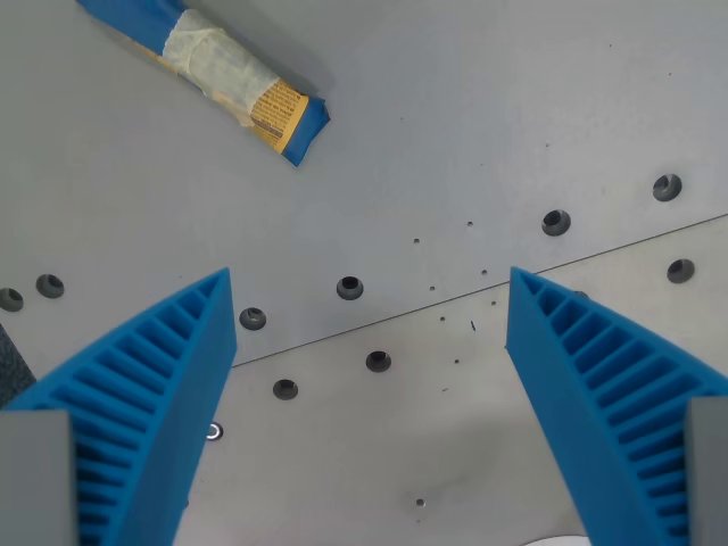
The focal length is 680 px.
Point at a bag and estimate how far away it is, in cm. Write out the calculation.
Pixel: (216, 68)
Endpoints: (188, 81), (224, 31)
Size in the image = √((224 − 188)² + (81 − 31)²) = 62 px
Actual size ≈ 3.3 cm
Depth = focal length × actual size / size in the image = 680 × 3.3 / 62 = 36.2 cm
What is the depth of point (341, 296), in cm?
46.4
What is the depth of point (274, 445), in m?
0.516
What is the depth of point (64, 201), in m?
0.432
